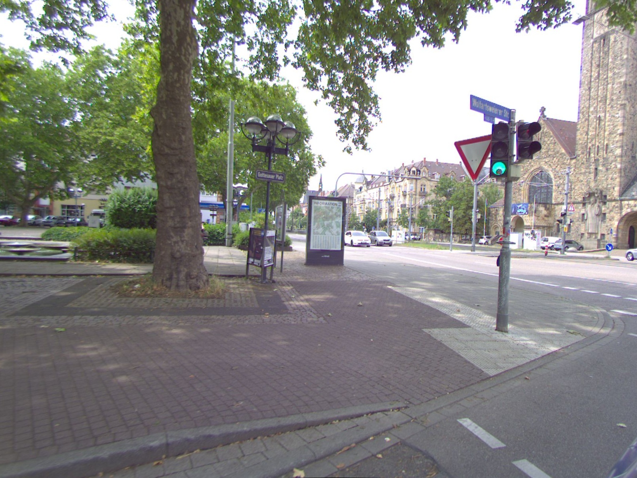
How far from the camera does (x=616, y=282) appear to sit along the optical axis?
13019 millimetres

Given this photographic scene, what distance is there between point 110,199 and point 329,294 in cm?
1892

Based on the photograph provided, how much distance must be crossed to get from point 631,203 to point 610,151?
763cm

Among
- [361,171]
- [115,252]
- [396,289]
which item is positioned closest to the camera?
[396,289]

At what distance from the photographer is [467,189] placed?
238 ft

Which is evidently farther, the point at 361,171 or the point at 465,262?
the point at 361,171

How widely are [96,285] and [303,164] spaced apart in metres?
47.7

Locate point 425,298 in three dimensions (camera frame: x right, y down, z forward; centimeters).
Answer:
(223, 119, 811)

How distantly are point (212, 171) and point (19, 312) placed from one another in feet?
134

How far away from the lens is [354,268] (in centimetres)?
1298

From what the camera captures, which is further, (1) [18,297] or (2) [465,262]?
(2) [465,262]

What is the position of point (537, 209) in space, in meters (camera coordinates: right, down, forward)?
(31.85, -4.06, 55.95)

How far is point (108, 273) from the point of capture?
956 centimetres

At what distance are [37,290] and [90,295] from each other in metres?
1.16

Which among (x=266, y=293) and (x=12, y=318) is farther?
(x=266, y=293)

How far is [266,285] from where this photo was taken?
367 inches

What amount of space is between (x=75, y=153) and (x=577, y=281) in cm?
5049

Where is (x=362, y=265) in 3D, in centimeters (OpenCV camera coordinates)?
(165, 93, 1456)

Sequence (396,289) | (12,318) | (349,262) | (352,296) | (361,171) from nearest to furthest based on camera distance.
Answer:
(12,318), (352,296), (396,289), (349,262), (361,171)

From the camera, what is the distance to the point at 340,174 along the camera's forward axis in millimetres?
28911

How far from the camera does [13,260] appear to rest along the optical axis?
35.7 feet

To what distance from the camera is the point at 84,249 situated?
456 inches

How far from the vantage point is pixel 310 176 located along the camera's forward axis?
55.2 metres
